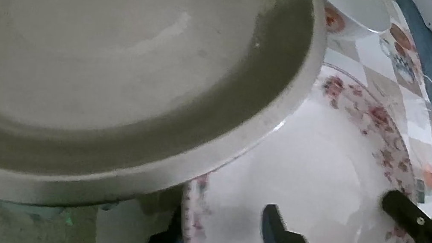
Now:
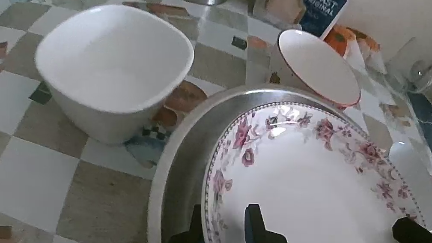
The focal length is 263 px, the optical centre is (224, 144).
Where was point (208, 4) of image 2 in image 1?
out of view
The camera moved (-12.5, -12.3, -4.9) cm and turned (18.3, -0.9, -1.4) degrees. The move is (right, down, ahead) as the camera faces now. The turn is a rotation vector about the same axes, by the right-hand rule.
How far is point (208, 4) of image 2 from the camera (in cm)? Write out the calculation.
In image 1: out of view, so can't triangulate
Depth ≈ 37.0 cm
